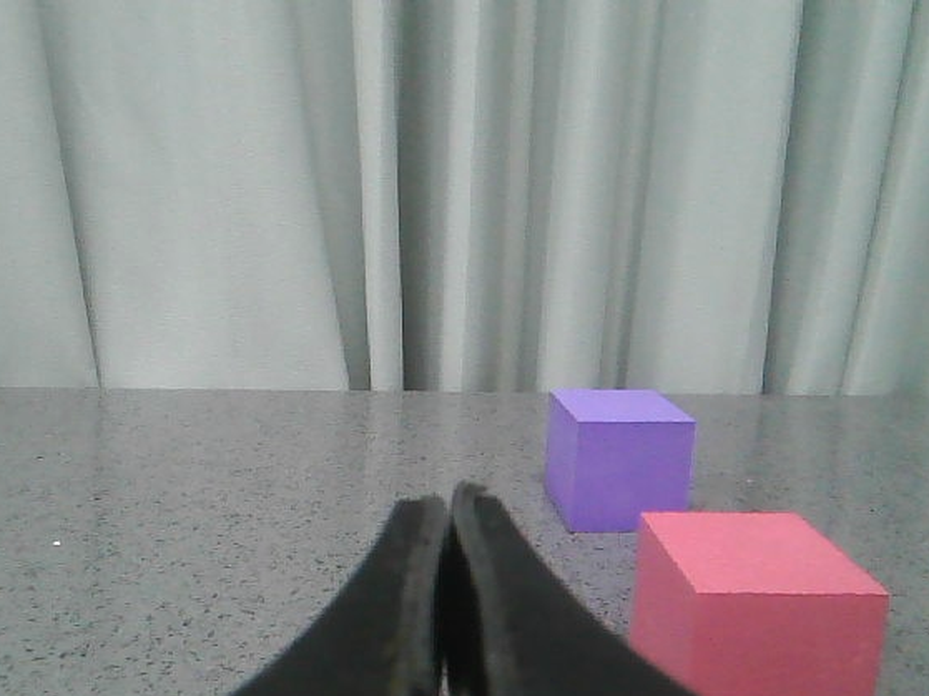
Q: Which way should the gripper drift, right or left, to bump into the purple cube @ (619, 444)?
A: Right.
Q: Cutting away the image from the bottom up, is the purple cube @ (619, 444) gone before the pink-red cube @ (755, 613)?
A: No.
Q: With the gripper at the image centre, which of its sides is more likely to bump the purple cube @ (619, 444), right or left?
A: Right.
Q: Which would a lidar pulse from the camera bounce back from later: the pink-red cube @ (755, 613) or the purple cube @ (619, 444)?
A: The purple cube.
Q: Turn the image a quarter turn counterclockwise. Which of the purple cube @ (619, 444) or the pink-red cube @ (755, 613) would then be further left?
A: The purple cube.
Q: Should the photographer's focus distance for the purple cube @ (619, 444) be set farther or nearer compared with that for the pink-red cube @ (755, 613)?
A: Farther.
